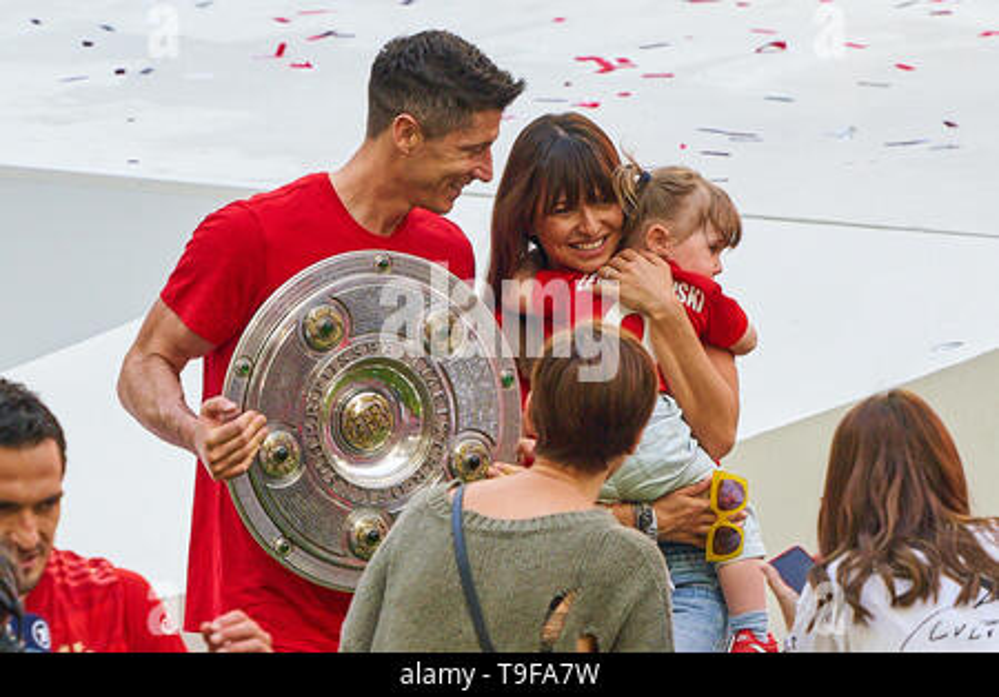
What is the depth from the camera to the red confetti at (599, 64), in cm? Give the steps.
Edge pixels: (574, 58), (616, 69)
Actual size across the view ≈ 13.4 cm
Size in pixels = √((616 - 574)² + (69 - 58)²) = 43 px
Focal length ≈ 4050 px
Distance from the camera = focal length · actual size / size in pixels = 4050 · 13.4 / 43 = 1262.1 cm
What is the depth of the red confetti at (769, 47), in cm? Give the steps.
Edge pixels: (754, 50), (787, 47)
Actual size across the view ≈ 10.6 cm
Size in pixels = √((787 - 754)² + (50 - 47)²) = 33 px
Distance from the camera = focal length · actual size / size in pixels = 4050 · 10.6 / 33 = 1300.9 cm
